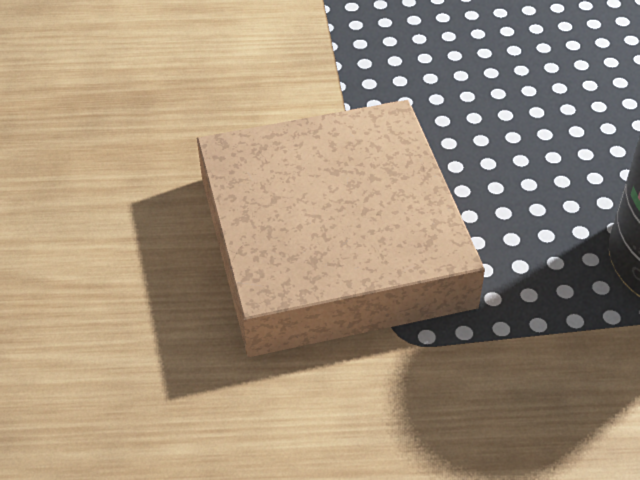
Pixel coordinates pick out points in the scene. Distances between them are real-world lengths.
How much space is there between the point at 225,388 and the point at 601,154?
239 millimetres

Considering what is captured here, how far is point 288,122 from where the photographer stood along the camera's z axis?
0.550 m

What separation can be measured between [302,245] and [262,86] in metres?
0.148

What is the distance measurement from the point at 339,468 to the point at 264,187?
0.141m

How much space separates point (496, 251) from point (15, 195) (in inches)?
9.68

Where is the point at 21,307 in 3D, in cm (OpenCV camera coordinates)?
(-14.1, 3.2, 51.5)

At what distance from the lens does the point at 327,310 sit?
482 millimetres

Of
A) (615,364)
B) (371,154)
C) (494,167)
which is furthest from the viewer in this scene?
(494,167)

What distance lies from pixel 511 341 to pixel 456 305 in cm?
3.0

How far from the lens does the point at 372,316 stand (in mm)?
495

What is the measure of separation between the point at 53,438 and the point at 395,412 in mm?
148

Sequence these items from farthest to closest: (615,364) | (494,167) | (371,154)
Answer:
1. (494,167)
2. (371,154)
3. (615,364)

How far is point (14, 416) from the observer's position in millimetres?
477

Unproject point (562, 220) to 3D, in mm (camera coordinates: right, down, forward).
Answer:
(121, -10, 547)

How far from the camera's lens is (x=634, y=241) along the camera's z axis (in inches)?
19.50

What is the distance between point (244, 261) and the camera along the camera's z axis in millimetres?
492

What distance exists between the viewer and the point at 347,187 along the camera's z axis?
521 millimetres

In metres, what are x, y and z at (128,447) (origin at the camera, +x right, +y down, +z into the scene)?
(-0.082, 0.089, 0.467)

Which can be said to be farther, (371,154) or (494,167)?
(494,167)

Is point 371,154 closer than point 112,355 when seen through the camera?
No

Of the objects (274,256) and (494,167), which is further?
(494,167)

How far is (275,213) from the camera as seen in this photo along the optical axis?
0.511 meters

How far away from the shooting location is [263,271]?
48.8 centimetres
